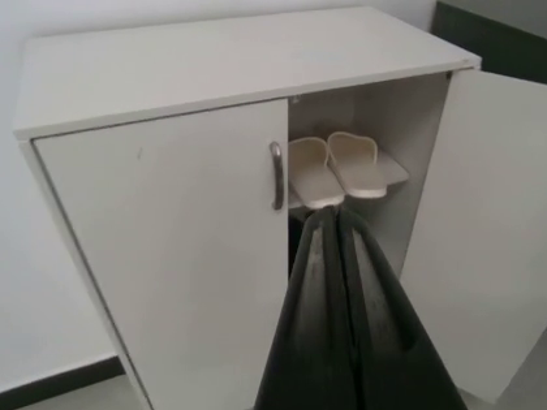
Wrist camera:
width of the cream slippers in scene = 2.9 in.
